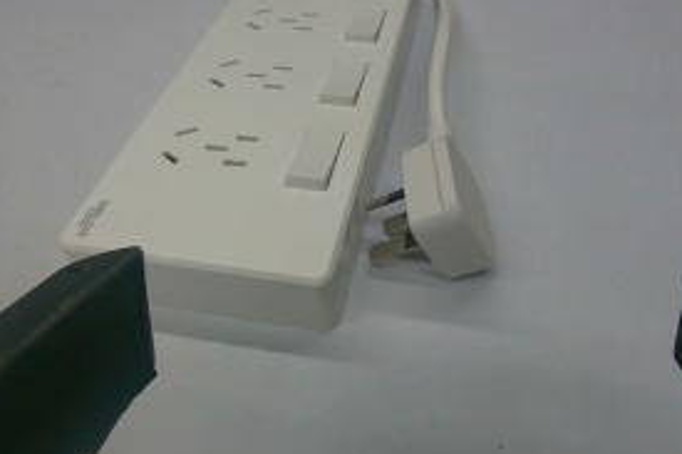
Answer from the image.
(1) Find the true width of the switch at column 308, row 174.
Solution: 0.014 m
